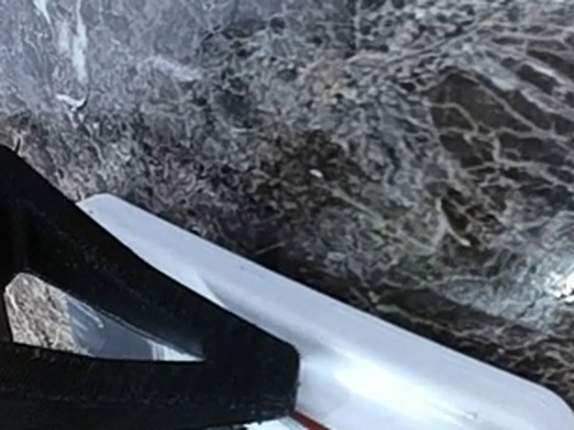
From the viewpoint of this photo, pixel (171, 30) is 13.3 cm away.
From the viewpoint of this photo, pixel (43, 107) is 18.2 cm away.
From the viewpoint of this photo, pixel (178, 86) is 13.6 cm away.
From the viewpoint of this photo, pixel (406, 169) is 10.3 cm away.
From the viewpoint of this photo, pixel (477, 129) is 9.3 cm away.
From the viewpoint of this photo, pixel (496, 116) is 9.0 cm away.
